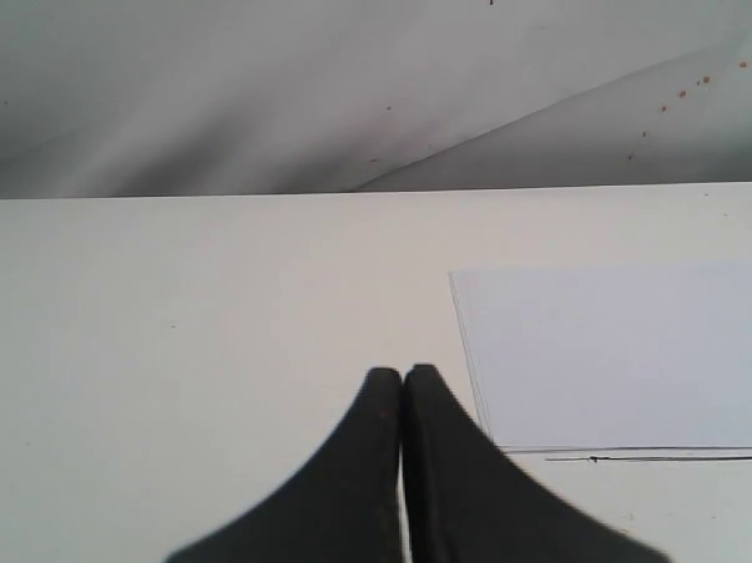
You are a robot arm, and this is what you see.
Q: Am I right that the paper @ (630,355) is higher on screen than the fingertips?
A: Yes.
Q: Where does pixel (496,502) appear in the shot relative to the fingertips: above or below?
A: Below.
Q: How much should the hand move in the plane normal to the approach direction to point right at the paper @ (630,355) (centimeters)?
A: Right by 16.8cm; down by 14.2cm.
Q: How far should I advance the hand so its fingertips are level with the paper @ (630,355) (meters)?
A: 0.297m.
